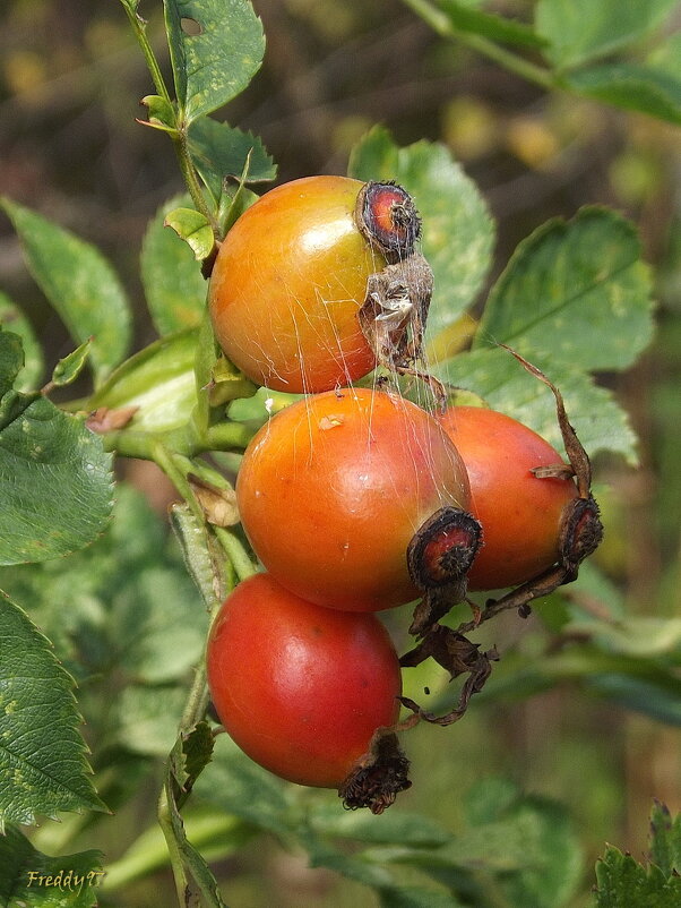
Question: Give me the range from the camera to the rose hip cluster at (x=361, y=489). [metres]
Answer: 0.098 metres

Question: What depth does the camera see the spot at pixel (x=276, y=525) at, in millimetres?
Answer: 101 millimetres

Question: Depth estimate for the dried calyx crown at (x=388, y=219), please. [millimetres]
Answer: 104 millimetres

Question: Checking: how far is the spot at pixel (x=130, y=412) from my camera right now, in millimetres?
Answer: 129 millimetres

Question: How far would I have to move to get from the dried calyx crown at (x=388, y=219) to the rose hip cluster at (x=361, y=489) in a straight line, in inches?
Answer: 0.8 inches

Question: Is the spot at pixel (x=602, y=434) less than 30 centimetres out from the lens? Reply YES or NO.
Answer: YES

